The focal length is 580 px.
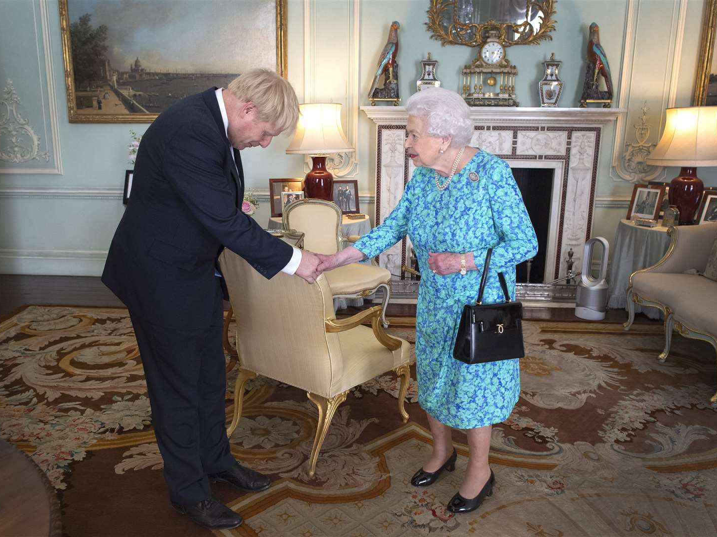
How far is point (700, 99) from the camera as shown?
16.4 ft

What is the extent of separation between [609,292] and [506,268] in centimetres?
324

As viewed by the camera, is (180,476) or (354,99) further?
(354,99)

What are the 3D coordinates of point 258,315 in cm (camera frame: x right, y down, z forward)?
(-41, 20, 238)

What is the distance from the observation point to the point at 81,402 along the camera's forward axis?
306 centimetres

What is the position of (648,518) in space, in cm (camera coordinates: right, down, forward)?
(108, 93, 218)

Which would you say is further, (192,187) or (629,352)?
(629,352)

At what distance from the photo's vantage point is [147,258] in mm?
1845

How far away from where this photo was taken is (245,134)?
1.90 m

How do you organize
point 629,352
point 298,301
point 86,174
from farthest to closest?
1. point 86,174
2. point 629,352
3. point 298,301

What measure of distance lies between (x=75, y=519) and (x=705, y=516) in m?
2.34

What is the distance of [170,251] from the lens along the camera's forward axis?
1.84 meters

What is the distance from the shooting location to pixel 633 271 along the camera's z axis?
4549 mm

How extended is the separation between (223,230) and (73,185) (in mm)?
4499

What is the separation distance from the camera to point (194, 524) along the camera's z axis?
83.2 inches

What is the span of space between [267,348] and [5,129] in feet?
15.2

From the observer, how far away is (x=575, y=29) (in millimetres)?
4944

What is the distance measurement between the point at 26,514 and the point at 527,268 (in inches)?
181

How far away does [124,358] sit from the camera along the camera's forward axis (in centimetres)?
365

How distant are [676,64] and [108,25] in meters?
4.99

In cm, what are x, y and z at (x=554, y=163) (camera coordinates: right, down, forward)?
(168, -90, 501)

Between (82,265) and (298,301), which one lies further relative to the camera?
(82,265)

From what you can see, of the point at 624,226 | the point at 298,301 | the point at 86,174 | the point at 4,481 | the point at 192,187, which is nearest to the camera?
the point at 4,481
